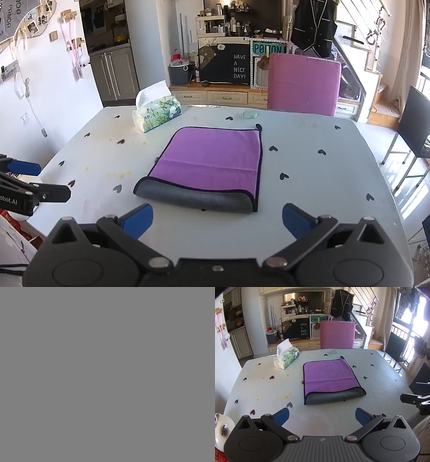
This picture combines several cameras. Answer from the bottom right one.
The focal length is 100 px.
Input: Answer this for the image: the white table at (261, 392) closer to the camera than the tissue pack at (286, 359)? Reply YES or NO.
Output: YES
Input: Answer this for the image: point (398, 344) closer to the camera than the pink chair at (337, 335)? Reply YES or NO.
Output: YES
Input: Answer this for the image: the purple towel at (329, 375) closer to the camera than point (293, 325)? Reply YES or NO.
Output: YES
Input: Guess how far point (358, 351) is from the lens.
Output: ~77.9 cm
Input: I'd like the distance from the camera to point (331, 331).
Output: ~177.2 cm
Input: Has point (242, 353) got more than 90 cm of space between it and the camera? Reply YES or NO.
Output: YES
